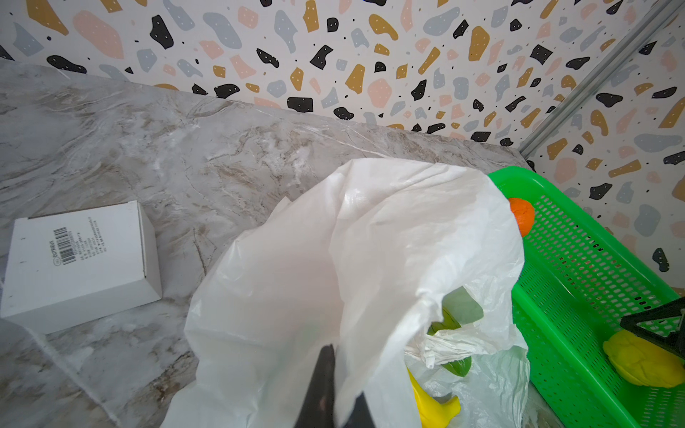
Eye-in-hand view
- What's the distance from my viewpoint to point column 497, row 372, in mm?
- 289 millimeters
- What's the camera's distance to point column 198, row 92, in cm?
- 47.4 centimeters
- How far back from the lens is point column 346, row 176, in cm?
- 16.5 centimeters
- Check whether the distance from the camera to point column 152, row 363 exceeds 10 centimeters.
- yep
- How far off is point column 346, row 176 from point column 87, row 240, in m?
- 0.253 meters
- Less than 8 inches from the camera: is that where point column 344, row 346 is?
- yep
